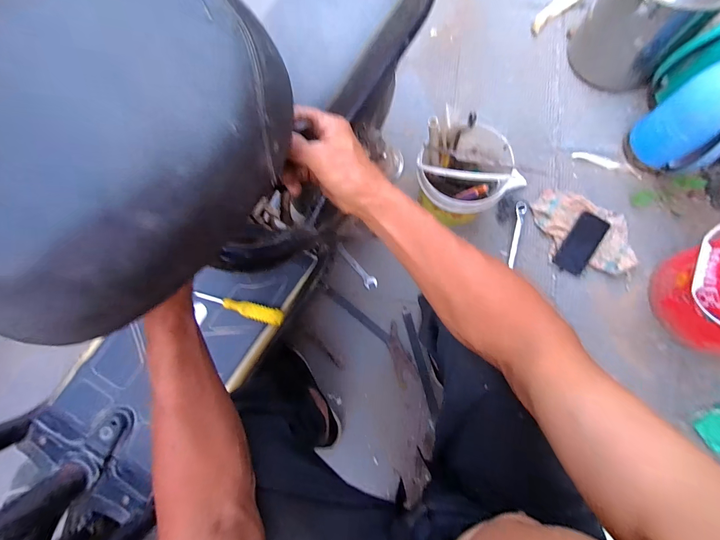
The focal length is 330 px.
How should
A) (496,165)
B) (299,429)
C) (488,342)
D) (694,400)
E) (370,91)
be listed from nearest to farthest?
1. (488,342)
2. (370,91)
3. (299,429)
4. (496,165)
5. (694,400)

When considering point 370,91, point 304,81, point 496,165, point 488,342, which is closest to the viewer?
point 488,342

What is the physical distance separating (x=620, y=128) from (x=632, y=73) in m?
0.163

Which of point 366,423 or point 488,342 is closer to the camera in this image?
point 488,342

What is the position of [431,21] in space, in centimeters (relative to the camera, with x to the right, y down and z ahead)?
(22.5, -79.0, 104.1)

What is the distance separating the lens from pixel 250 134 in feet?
0.846

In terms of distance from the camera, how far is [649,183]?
897 millimetres

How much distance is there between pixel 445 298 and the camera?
0.349 m

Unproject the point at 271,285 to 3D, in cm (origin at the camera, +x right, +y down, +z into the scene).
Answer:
(-16.3, 2.9, 60.5)

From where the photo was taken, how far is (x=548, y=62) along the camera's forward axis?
100.0 cm

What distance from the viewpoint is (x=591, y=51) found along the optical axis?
96.5cm

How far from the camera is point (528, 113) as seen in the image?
3.171 ft

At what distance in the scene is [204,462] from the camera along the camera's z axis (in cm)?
32.2

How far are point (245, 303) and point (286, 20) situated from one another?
0.440m

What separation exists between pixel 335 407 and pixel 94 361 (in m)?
0.523

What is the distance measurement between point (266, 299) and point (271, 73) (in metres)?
0.415

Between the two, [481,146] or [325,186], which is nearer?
[325,186]

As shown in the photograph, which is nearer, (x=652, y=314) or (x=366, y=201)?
(x=366, y=201)

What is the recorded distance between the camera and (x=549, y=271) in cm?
86.3

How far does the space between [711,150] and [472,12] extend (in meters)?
0.774

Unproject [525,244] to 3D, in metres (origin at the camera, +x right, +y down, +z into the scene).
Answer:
(0.445, -0.069, 0.886)

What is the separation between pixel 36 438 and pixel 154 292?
0.555m

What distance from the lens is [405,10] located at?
41.9 cm
